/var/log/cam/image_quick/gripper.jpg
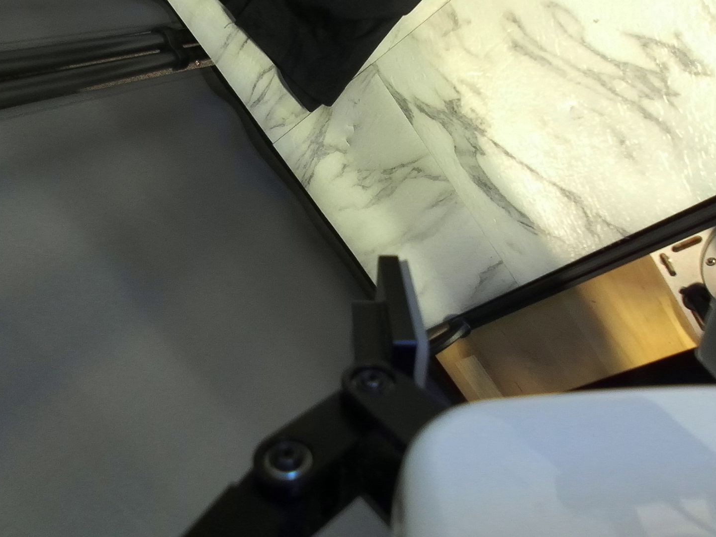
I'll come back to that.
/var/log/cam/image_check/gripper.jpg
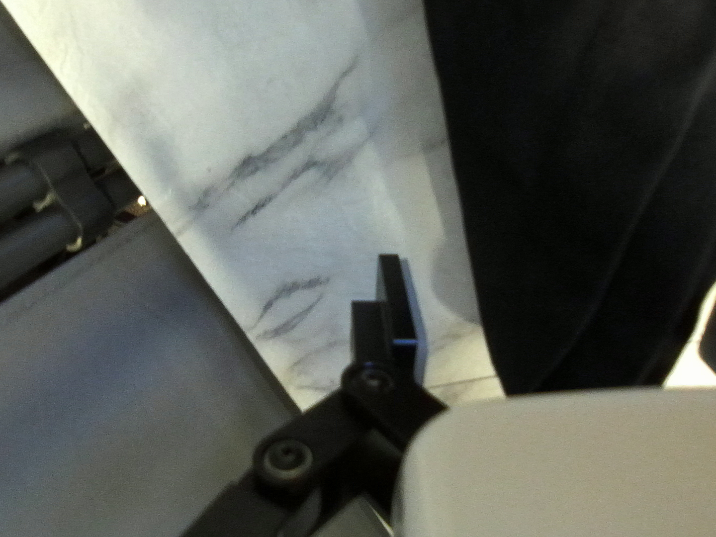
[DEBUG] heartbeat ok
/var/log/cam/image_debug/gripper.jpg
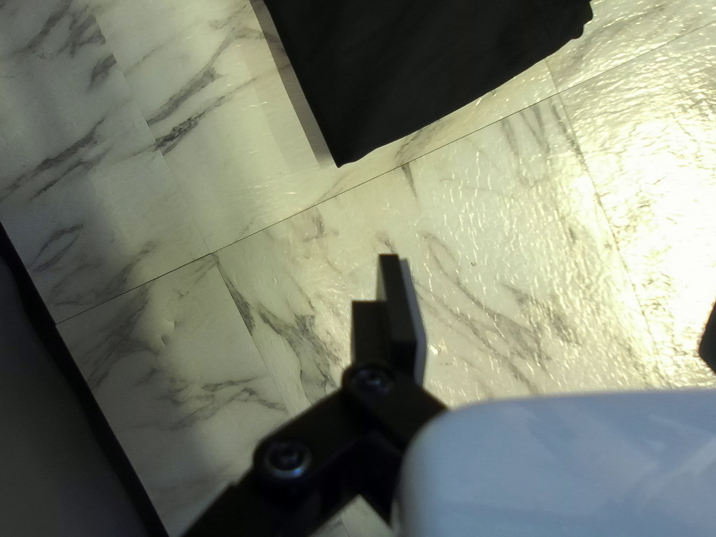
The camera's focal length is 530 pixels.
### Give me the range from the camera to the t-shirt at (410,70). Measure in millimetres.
406

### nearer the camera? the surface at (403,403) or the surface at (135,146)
surface at (403,403)

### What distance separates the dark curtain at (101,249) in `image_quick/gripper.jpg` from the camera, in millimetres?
435

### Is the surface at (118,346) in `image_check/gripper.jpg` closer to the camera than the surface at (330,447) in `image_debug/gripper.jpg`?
No

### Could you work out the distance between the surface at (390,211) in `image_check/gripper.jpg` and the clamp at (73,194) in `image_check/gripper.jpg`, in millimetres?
143

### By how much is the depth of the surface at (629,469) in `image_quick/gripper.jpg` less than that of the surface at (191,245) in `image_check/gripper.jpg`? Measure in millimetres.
180

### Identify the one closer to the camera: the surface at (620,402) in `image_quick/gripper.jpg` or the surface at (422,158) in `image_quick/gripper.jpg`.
surface at (620,402) in `image_quick/gripper.jpg`

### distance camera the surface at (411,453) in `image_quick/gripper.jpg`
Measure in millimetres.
80

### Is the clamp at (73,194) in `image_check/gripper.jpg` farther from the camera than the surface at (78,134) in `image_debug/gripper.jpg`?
No

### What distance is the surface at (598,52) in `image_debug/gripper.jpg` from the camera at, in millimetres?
429

